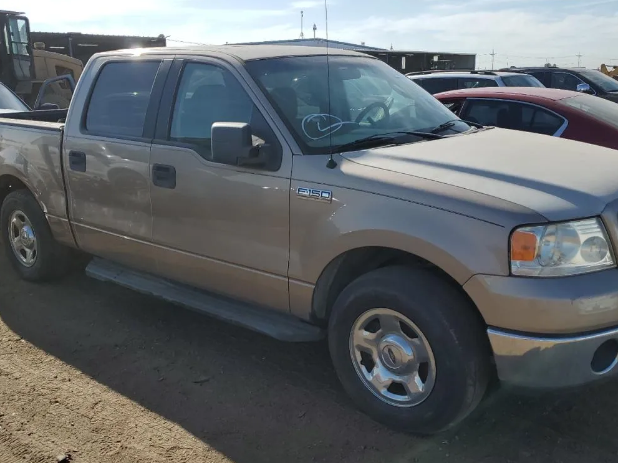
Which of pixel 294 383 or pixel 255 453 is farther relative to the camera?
pixel 294 383

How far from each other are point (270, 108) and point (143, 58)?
1.37 metres

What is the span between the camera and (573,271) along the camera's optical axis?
8.89ft

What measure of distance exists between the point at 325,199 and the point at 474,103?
4505mm

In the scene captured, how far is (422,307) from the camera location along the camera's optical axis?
292 cm

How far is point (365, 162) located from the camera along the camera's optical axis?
3.26m

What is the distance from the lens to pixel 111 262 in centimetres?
477

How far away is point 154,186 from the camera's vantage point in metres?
4.04

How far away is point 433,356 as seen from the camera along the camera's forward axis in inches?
116

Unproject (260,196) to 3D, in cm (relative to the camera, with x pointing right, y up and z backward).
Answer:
(-27, 20, -349)

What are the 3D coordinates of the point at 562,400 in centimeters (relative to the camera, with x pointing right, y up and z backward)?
(139, -93, -339)

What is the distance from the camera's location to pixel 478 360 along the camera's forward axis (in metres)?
2.88

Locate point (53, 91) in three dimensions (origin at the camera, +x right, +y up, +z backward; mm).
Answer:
(-6660, 3645, -16142)

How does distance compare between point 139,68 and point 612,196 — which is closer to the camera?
point 612,196

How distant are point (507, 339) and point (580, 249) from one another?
0.51 meters

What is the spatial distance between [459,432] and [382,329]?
682mm

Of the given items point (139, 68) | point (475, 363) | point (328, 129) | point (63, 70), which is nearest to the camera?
point (475, 363)

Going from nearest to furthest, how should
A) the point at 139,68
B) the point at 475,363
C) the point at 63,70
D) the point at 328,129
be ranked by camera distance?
the point at 475,363, the point at 328,129, the point at 139,68, the point at 63,70

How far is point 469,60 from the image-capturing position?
40863 mm

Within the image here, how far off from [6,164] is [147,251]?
196 centimetres

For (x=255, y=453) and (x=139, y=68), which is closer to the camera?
(x=255, y=453)

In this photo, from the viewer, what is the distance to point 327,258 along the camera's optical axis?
10.7 ft

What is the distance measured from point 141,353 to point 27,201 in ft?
6.36
